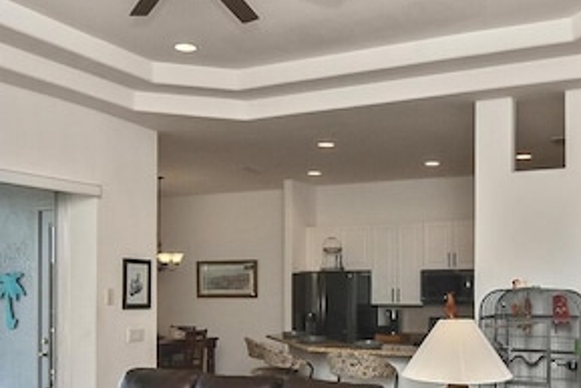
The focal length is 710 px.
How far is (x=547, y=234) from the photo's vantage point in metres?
4.81

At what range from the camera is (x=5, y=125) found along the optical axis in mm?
4892

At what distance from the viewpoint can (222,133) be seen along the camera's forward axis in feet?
20.7

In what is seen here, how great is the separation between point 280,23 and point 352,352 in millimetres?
2406

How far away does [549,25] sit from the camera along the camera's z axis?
431 centimetres

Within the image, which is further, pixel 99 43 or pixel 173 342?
pixel 173 342

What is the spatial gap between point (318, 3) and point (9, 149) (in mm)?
2296

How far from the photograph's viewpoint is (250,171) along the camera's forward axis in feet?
26.7

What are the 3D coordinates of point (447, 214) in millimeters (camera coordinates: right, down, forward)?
(1866, 248, 8291)

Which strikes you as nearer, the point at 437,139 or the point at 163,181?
the point at 437,139

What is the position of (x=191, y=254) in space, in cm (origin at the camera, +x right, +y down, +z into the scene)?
(-135, 86, 984)

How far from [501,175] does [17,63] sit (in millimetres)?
3304

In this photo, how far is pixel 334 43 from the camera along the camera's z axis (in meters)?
4.81

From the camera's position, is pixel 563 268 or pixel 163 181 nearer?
pixel 563 268

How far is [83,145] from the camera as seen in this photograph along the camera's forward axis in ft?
18.0

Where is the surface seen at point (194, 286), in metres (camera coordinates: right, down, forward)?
(-1.31, 1.29, 9.70)

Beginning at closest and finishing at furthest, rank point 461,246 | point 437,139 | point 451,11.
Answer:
point 451,11 → point 437,139 → point 461,246

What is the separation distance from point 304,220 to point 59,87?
438 centimetres

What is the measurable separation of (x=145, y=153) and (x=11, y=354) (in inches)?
83.2

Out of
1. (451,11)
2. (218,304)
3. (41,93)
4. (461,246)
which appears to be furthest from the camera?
(218,304)

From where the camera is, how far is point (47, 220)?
580cm

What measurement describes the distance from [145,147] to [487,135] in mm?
2812

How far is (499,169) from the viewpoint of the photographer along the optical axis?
5.04 m
